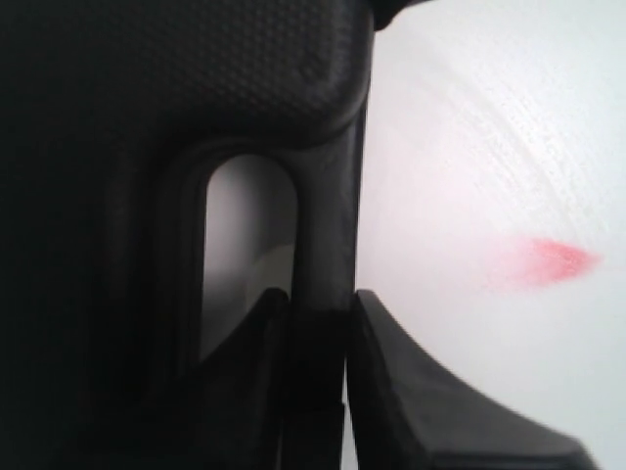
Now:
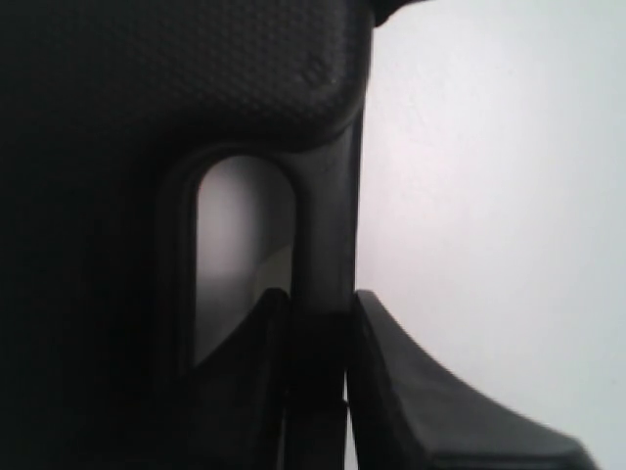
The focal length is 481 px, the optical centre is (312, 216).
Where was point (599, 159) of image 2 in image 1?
out of view
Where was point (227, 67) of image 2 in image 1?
moved
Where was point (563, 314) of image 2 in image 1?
out of view
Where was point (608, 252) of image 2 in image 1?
out of view
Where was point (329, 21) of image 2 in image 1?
moved
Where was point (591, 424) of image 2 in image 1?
out of view
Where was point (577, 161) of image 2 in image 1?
out of view
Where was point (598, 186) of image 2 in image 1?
out of view
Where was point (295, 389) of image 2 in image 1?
on the gripper
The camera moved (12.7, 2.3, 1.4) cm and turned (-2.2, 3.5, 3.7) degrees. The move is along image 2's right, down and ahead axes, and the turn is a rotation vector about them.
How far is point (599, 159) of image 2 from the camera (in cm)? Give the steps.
In image 1: out of view, so can't triangulate
Depth ~ 14.6 cm
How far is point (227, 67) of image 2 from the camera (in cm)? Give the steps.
In image 1: it moved, so can't triangulate
Depth ~ 8.7 cm
